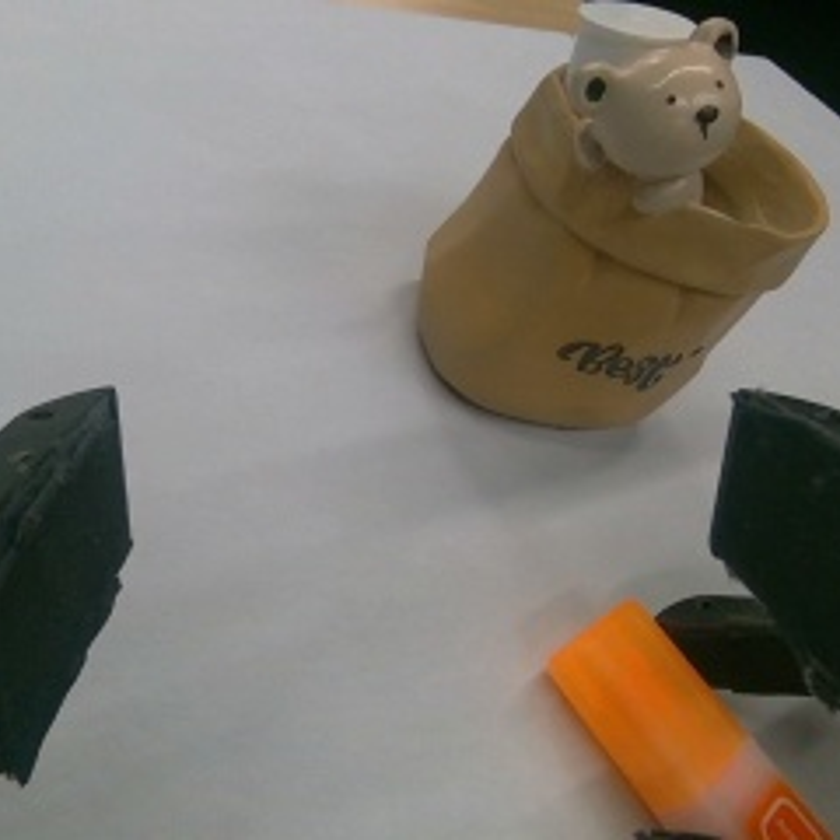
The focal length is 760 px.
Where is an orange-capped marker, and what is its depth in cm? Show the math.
Pixel: (705, 778)
Opposite edges: (636, 790), (729, 715)
Apparent span = √((729 − 636)² + (790 − 715)²) = 119 px
Real span ≈ 2.5 cm
Depth = focal length × real span ÷ apparent span = 760 × 2.5 ÷ 119 = 16.0 cm
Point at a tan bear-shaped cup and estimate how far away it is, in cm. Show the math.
Pixel: (638, 218)
Opposite edges: (506, 416), (732, 74)
Apparent span = √((732 − 506)² + (416 − 74)²) = 410 px
Real span ≈ 9.6 cm
Depth = focal length × real span ÷ apparent span = 760 × 9.6 ÷ 410 = 17.8 cm
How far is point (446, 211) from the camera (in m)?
0.28
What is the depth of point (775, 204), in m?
0.20
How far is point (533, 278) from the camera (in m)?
0.19
